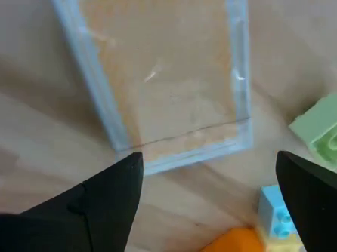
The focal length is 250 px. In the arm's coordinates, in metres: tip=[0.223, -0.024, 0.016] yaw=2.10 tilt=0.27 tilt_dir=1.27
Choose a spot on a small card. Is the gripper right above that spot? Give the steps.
Small card: pixel (165, 71)
Going straight down, the gripper lands at: (199, 128)
Error right in the image ≈ -0.016 m
Error up in the image ≈ 0.034 m
Image right, in the arm's axes = (cos(yaw), sin(yaw)) = (cos(2.10), sin(2.10)) = (-0.505, 0.863)
Image up, in the arm's axes = (-sin(yaw), cos(yaw)) = (-0.863, -0.505)
Move = error right × image right + error up × image up = -0.016 × (-0.505, 0.863) + 0.034 × (-0.863, -0.505) = (-0.021, -0.031) m
Target = tip + move = (0.223, -0.024) + (-0.021, -0.031) = (0.202, -0.055) m
Distance to move = √((-0.021)² + (-0.031)²) = 0.037 m
Lined up (within 0.02 m)? 0.037 ≥ 0.02, so no
